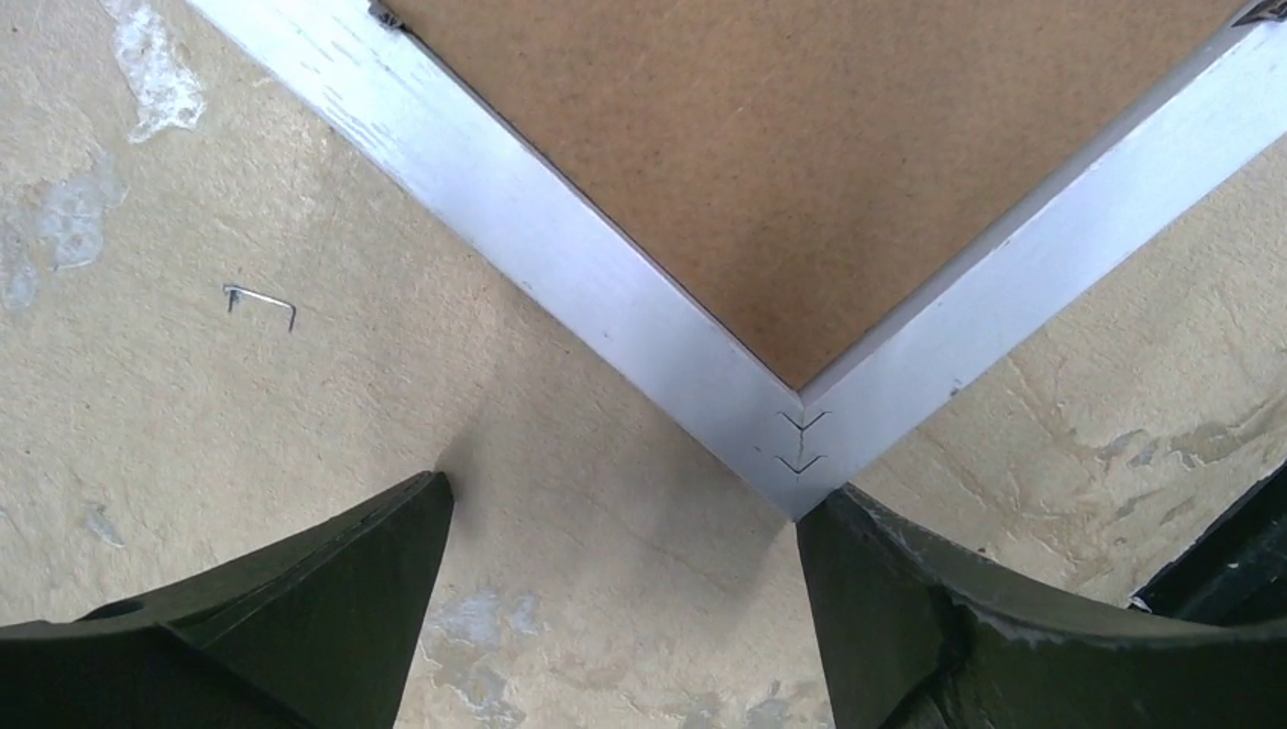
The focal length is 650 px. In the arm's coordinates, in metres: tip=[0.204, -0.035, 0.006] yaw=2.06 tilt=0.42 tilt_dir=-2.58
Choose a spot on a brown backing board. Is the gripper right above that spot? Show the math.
Brown backing board: pixel (802, 140)
Where the gripper would land: (619, 477)
Offset right in the picture ~ 0.033 m
Offset up in the picture ~ 0.074 m
Picture right, in the arm's axes = (cos(yaw), sin(yaw)) = (cos(2.06), sin(2.06)) = (-0.470, 0.883)
Picture up, in the arm's axes = (-sin(yaw), cos(yaw)) = (-0.883, -0.470)
Move = offset right * picture right + offset up * picture up = 0.033 * (-0.470, 0.883) + 0.074 * (-0.883, -0.470) = (-0.081, -0.006) m
New position = tip + move = (0.204, -0.035) + (-0.081, -0.006) = (0.123, -0.041) m
Length of the move = sqrt((-0.081)**2 + (-0.006)**2) = 0.081 m
Lined up (within 0.02 m)? 0.081 >= 0.02, so no
